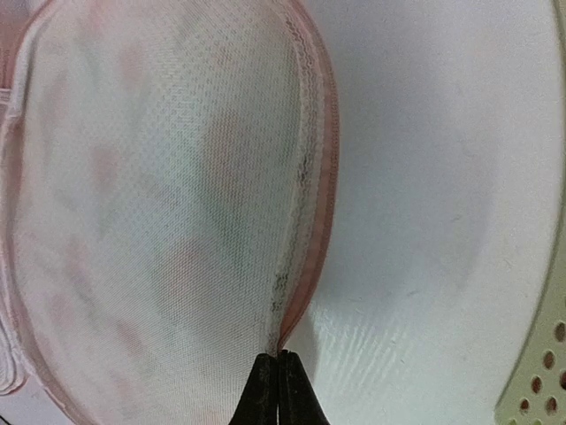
Looking at this photo, what's the depth of point (343, 378)? Use a full sentence.
From where the picture was taken, point (343, 378) is about 5.1 inches away.

How far off is point (455, 351) from whoever took this picture? Use a full sentence.
Looking through the camera, point (455, 351) is about 4.7 inches away.

Estimate the distance between the camera and point (249, 72). Use a full sentence.
The picture puts point (249, 72) at a depth of 4.2 inches.

how far apart point (248, 367) and point (343, 378)
Use a full sentence.
A straight line from point (248, 367) to point (343, 378) would be 1.8 inches long.

Work out how far point (148, 49) is from the camera's viewpoint. Use a full sentence.
The distance between the lens and point (148, 49) is 4.3 inches.

